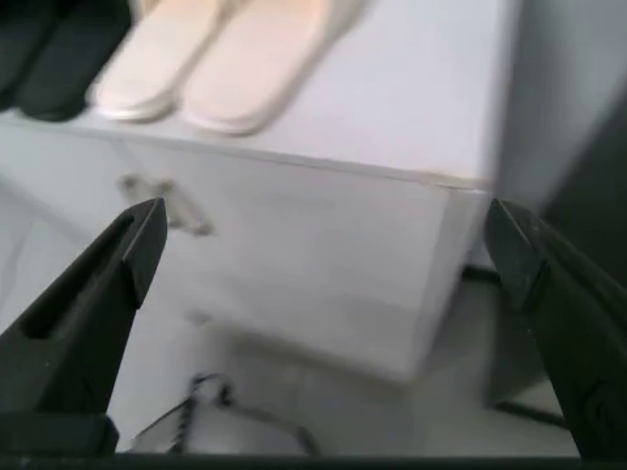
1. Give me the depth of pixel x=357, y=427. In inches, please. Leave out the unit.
39.5
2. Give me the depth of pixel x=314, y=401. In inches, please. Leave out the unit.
40.5
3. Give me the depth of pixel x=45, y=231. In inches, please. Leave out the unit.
48.3
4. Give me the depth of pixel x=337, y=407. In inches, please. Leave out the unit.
40.1
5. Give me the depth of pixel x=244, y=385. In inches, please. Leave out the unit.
41.5
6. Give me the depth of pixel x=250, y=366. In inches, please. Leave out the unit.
42.0
